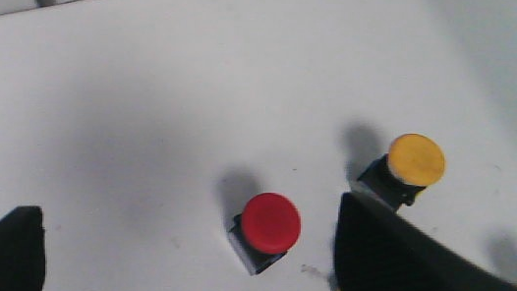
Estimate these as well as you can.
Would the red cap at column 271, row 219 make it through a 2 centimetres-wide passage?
no
